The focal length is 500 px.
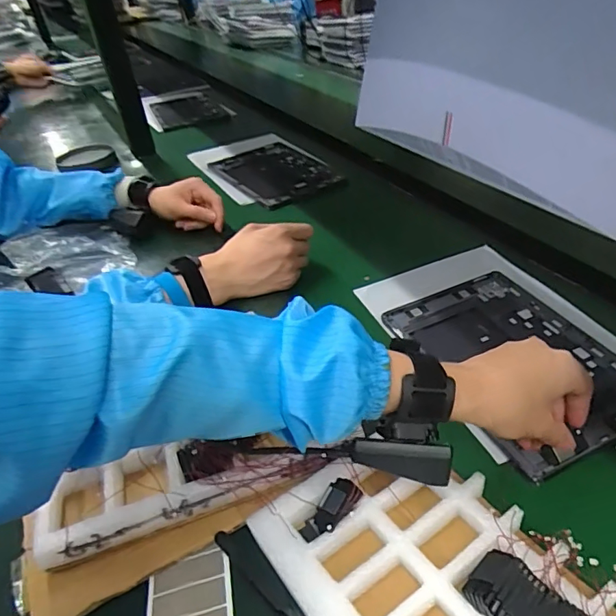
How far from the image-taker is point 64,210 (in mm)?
808

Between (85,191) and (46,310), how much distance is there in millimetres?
590

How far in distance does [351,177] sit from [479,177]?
313 mm

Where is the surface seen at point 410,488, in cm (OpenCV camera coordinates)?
(7.8, 13.7, 36.0)

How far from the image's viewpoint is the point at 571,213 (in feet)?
1.716

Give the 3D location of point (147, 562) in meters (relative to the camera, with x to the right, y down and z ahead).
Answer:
(-0.116, 0.188, 0.362)

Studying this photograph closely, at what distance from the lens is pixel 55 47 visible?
2424 mm

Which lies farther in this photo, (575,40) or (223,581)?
(575,40)

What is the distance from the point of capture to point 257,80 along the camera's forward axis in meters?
1.609

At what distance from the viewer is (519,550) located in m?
0.295

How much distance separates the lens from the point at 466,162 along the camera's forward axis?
1.993 feet

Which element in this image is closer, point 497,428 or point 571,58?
point 497,428

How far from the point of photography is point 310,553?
0.324 m

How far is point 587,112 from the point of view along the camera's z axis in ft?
1.618

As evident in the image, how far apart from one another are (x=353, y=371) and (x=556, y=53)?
41.4 cm

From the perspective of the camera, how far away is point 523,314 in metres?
0.540

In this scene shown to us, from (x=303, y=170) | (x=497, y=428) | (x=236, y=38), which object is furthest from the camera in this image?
(x=236, y=38)

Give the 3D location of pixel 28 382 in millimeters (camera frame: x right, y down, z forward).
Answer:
(-126, 35, 237)

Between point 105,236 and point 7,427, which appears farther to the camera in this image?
point 105,236

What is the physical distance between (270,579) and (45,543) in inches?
6.47

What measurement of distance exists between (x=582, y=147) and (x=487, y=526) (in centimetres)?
39.8

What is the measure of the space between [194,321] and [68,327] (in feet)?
0.203

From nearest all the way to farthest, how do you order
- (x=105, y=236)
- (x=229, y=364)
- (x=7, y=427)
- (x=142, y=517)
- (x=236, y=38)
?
(x=7, y=427) → (x=229, y=364) → (x=142, y=517) → (x=105, y=236) → (x=236, y=38)
